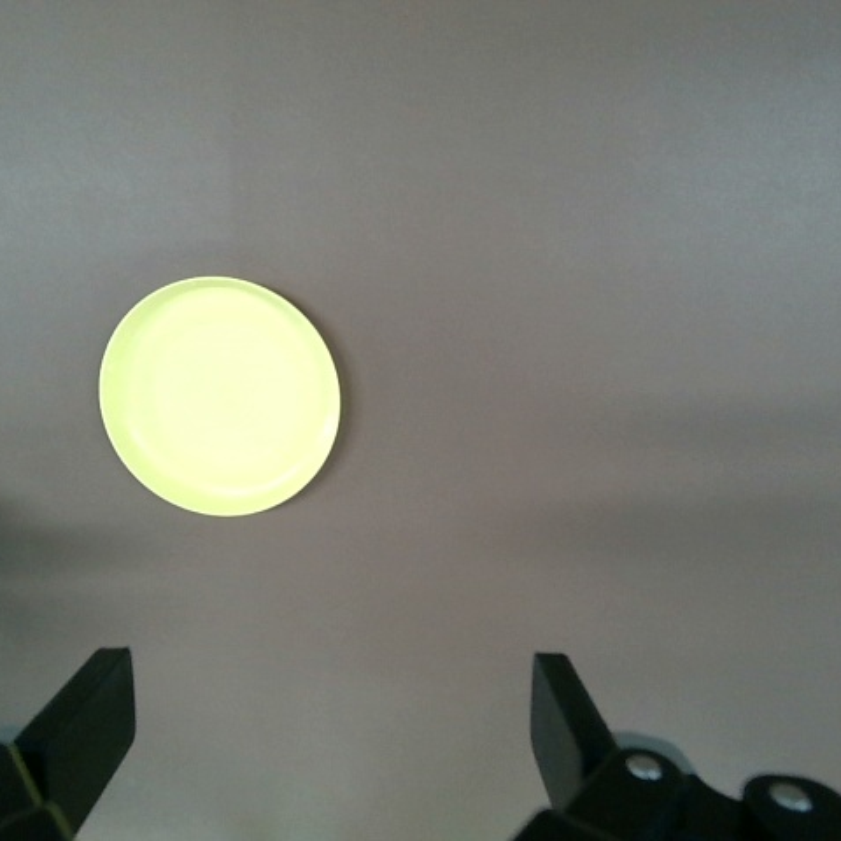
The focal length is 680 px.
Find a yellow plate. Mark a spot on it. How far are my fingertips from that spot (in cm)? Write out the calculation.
Where the fingertips would meet: at (339, 670), depth ≈ 16.4 cm
Yellow plate: at (218, 375), depth ≈ 52.5 cm
Forward = object depth - fingertip depth = 52.5 - 16.4 = 36.1 cm
Right of the fingertips ≈ -11.8 cm
Down from the fingertips ≈ -9.6 cm
Distance = √(forward² + right² + down²) = √(36.1² + (-11.8)² + (-9.6)²) = 39.2 cm
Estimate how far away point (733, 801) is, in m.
0.104
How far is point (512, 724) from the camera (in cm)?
58.3
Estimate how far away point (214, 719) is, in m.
0.595
